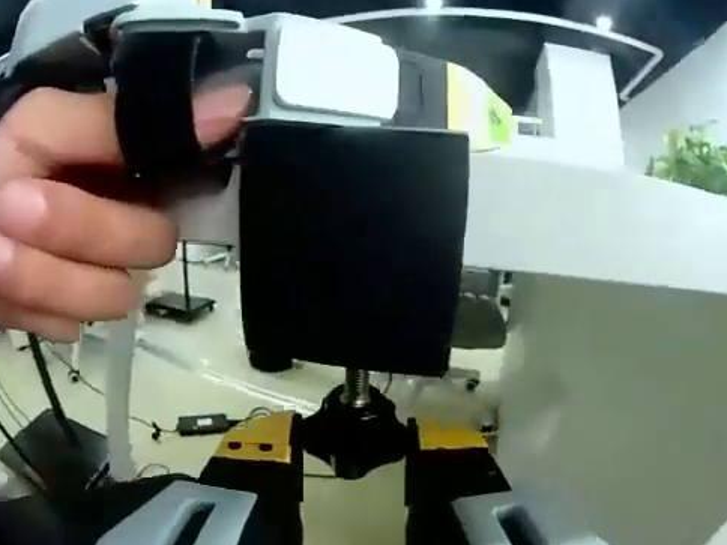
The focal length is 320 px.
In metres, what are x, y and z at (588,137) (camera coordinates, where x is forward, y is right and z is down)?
(2.191, 2.074, -1.218)

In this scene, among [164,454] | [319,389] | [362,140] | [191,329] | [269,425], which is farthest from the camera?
[191,329]

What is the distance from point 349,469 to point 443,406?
1.148 metres

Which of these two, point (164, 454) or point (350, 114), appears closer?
point (350, 114)

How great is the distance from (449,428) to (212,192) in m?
0.099

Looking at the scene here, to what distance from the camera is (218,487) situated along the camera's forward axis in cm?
5.7

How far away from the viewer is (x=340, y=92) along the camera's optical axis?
0.061 meters

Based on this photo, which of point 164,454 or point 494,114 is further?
point 164,454

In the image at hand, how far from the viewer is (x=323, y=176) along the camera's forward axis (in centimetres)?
6.2

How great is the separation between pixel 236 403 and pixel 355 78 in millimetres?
1242

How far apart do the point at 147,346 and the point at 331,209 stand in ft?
5.846

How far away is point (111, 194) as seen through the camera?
0.218 ft

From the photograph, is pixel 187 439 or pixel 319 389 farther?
pixel 319 389

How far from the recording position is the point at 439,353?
0.066 m

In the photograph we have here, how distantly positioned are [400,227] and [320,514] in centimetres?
86.2

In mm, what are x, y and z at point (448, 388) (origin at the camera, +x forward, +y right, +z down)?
(1221, 350, 478)

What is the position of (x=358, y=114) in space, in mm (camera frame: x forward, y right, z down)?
(66, -1, -36)

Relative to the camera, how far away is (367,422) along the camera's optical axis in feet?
0.303

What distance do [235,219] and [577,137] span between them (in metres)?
3.167

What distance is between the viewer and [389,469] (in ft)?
2.689

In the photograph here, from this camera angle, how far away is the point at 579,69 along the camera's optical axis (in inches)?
81.76

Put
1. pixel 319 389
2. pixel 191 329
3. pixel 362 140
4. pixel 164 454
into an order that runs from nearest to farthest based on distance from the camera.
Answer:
pixel 362 140, pixel 164 454, pixel 319 389, pixel 191 329

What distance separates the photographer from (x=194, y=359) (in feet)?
4.388
